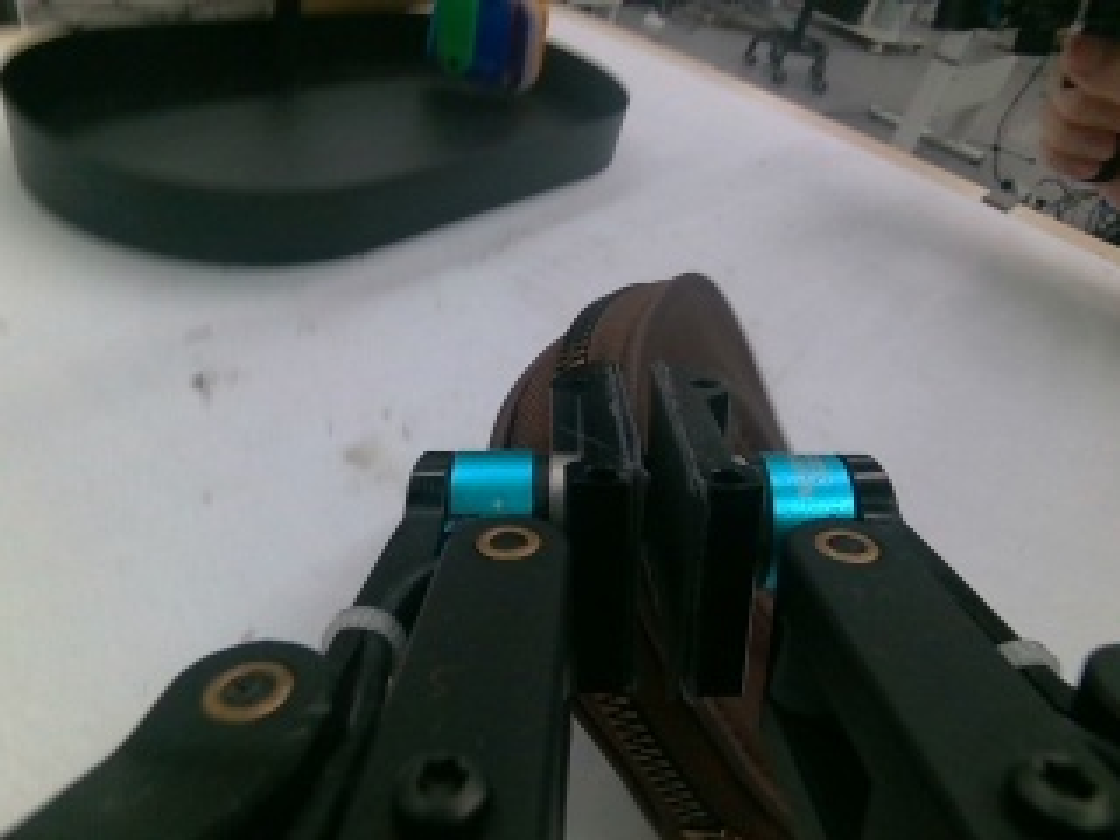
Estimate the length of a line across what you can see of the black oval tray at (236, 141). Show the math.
Real size ≈ 24.8 cm
Opposite edges: (15, 153), (620, 124)
Apparent size = √((620 - 15)² + (153 - 124)²) = 606 px
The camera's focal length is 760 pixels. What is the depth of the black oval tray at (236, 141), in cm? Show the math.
Depth = focal length × real size / apparent size = 760 × 24.8 / 606 = 31.1 cm
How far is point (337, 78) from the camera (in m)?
0.397
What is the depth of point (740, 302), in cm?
32.1
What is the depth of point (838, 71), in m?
3.587
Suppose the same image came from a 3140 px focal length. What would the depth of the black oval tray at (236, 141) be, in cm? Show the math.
Depth = focal length × real size / apparent size = 3140 × 24.8 / 606 = 128.5 cm
